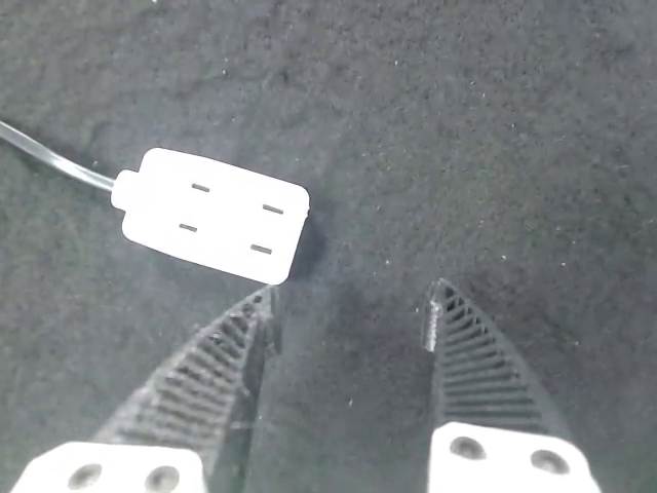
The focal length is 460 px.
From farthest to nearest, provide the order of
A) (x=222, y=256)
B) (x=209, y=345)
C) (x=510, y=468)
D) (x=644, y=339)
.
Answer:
(x=644, y=339)
(x=222, y=256)
(x=209, y=345)
(x=510, y=468)

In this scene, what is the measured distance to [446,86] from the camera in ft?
0.53

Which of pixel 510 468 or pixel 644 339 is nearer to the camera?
pixel 510 468

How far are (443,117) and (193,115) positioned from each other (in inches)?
3.32

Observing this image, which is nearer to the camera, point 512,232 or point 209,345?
point 209,345

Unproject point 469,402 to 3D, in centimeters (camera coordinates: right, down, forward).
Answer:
(2.8, 3.1, 8.9)

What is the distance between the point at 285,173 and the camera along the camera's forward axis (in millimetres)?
155

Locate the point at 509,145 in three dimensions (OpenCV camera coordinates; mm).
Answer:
(64, -32, 160)

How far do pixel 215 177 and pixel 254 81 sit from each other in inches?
1.64

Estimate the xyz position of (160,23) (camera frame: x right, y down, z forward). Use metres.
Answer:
(-0.055, -0.073, 0.158)

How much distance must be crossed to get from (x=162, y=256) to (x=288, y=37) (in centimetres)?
8.5

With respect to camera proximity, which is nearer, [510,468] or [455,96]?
[510,468]

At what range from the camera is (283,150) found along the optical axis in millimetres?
155

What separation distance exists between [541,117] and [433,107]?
0.124 ft

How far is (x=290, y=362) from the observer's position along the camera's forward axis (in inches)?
5.85

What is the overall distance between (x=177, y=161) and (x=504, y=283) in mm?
111

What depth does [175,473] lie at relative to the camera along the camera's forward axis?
74 mm

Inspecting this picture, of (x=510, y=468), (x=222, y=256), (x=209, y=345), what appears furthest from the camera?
(x=222, y=256)

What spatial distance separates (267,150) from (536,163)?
0.09 m

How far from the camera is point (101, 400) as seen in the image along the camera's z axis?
144 millimetres

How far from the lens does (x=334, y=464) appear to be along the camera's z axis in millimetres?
146

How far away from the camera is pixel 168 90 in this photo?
0.510ft

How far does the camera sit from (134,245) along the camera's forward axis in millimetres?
150
